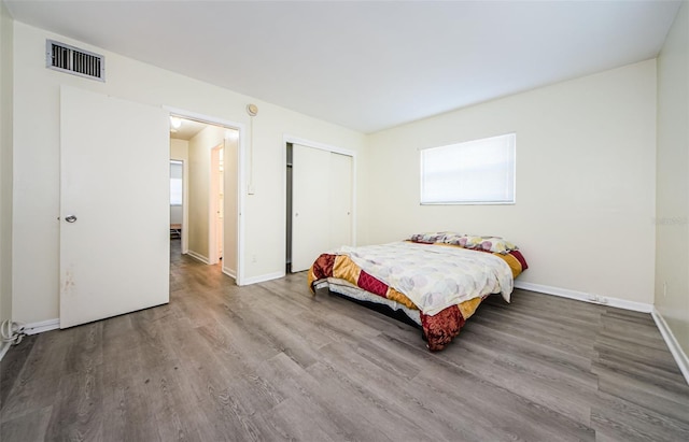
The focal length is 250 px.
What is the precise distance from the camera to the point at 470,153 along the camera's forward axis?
12.2ft

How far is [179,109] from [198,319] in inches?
90.4

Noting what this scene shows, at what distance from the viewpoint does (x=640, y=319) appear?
2.32 metres

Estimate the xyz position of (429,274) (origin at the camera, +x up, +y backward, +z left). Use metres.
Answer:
(-0.44, -2.03, -0.69)

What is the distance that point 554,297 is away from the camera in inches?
116

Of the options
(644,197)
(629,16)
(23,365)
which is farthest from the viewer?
(644,197)

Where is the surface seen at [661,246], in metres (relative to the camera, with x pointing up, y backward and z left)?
(-0.24, -2.28, -2.89)

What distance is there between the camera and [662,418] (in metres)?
1.23

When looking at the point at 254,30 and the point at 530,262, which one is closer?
the point at 254,30

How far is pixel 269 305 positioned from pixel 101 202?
183 cm

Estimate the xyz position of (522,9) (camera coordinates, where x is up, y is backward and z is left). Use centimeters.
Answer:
(160, -189, -135)

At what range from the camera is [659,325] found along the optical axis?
2.16 meters

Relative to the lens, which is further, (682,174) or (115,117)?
(115,117)

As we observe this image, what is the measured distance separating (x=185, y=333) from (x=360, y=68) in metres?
3.06

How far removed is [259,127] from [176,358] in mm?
2893

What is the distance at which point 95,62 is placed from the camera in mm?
2330

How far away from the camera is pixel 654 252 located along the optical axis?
97.5 inches

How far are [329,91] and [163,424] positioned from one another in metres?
3.43

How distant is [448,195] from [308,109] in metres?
2.57

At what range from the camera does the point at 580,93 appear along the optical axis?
2.84 metres

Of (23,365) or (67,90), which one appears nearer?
(23,365)

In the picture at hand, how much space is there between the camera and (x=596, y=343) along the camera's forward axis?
191cm

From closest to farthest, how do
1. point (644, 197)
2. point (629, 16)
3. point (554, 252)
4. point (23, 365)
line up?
point (23, 365)
point (629, 16)
point (644, 197)
point (554, 252)
